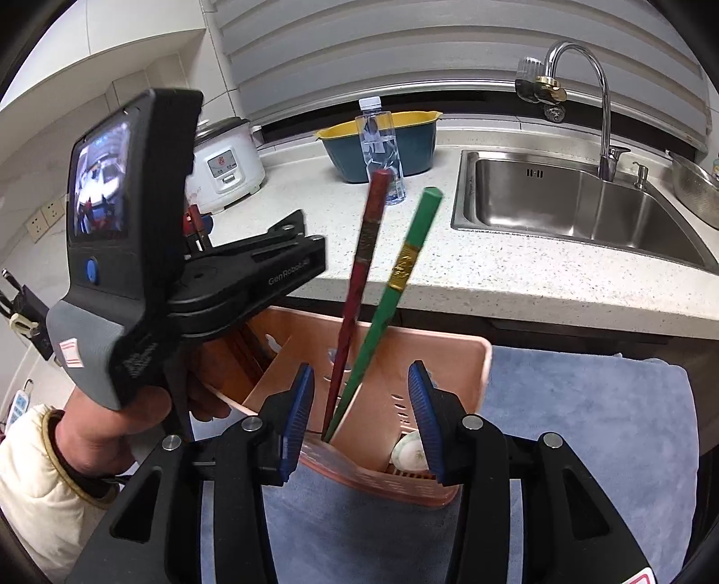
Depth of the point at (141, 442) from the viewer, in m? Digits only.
0.09

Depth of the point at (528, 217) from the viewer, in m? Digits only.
0.62

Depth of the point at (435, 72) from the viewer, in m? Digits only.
0.54

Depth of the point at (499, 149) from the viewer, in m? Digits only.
0.58

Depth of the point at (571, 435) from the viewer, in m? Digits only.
0.17

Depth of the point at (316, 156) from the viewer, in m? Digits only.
0.80

